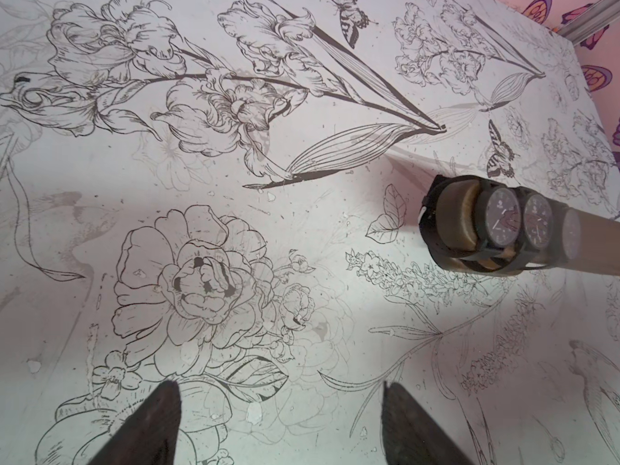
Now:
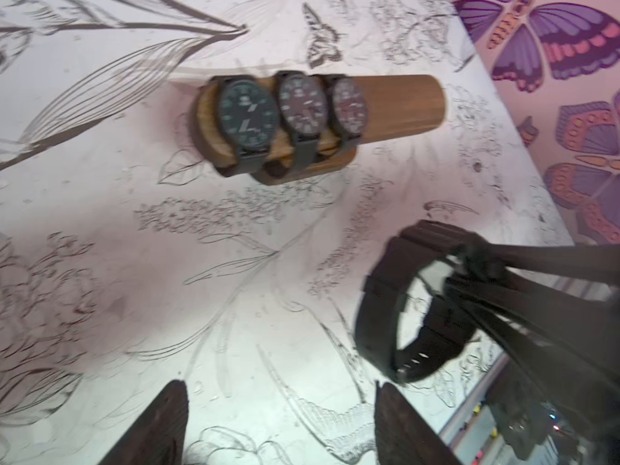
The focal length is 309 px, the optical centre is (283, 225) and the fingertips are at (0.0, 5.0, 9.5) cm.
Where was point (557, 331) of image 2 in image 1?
out of view
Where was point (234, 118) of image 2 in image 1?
[491, 216]
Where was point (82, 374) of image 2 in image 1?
[288, 377]
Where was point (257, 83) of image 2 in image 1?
[509, 192]
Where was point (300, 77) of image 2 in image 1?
[536, 196]
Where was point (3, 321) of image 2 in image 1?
[250, 306]
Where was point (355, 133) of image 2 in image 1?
[569, 259]
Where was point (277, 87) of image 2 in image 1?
[524, 201]
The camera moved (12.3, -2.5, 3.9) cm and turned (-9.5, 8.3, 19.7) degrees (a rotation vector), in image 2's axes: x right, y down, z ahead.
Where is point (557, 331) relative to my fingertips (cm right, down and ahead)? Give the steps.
In image 1: out of view, so can't triangulate
Depth by eye ≈ 11.8 cm
Right of the camera ≈ 10.5 cm
Down from the camera ≈ 3.8 cm
Offset = (right, down, depth) − fingertips = (10.5, 3.8, 11.8) − (0.0, 5.0, 9.5) = (10.5, -1.2, 2.3) cm
Between the fingers? no
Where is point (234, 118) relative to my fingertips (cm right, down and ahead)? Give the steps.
In image 1: (491, 216)
Lens distortion: small
Without the rotation = (491, 216) rotated by (9.5, -8.3, -19.7) degrees = (415, 108)
Disparity in x = 415 − 234 = 181 px
Pixels from centre = 415 − 283 = 132 px
Depth = (focal length × move right − pixels from centre × move ahead) ÷ disparity = (309 × 12.3 − 132 × 3.9) ÷ 181 = (3800.7 − 514.8) ÷ 181 = 3285.9 ÷ 181 = 18.2 cm
Right of the camera ≈ -2.8 cm
Down from the camera ≈ -5.8 cm
Offset = (right, down, depth) − fingertips = (-2.8, -5.8, 18.2) − (0.0, 5.0, 9.5) = (-2.8, -10.8, 8.7) cm
Between the fingers? no
